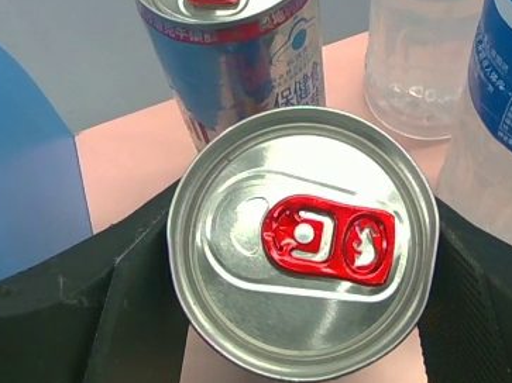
Prompt: Can you estimate how wide the can located at (302, 235) actually is?
Response: 2.0 in

